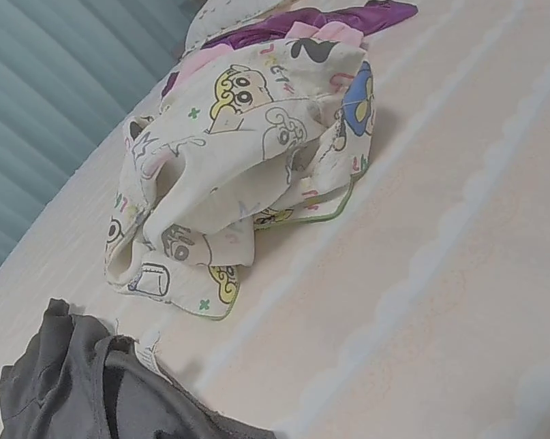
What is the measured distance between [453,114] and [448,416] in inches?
8.47

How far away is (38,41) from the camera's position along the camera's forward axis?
1299mm

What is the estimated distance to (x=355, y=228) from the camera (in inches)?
8.94

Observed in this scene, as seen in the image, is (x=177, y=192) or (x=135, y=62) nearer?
(x=177, y=192)

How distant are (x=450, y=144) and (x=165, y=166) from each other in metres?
0.183

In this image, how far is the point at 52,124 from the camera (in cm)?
140.6

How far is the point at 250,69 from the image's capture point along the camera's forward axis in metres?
0.248

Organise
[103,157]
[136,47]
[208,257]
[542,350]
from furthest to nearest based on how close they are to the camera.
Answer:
[136,47] > [103,157] > [208,257] > [542,350]

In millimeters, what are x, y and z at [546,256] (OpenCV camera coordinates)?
(125, 8, 144)

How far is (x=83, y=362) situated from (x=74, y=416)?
0.047 m

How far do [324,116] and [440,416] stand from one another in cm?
20.9

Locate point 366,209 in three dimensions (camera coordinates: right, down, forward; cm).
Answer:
(5.9, -0.7, 23.5)

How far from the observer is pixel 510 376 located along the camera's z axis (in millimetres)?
117

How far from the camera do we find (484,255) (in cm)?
16.2

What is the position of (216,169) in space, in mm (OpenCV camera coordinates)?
(-31, -28, 196)

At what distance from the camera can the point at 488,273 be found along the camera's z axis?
6.08 inches

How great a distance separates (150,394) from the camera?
203mm

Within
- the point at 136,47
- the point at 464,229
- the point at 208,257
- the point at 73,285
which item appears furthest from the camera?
the point at 136,47

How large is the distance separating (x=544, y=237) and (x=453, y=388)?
0.284 ft

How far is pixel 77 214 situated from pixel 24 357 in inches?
16.53

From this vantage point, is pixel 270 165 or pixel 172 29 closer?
pixel 270 165

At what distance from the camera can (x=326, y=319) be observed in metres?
0.185

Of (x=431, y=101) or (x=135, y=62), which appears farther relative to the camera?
(x=135, y=62)
